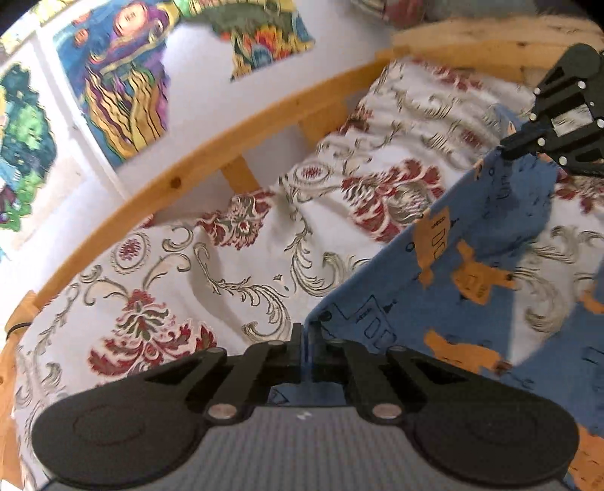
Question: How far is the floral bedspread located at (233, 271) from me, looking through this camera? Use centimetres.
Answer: 37.9 cm from the camera.

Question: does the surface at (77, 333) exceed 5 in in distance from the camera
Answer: Yes

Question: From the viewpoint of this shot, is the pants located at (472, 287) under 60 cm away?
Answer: Yes

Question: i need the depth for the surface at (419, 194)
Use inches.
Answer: Somewhere near 13.6 in.

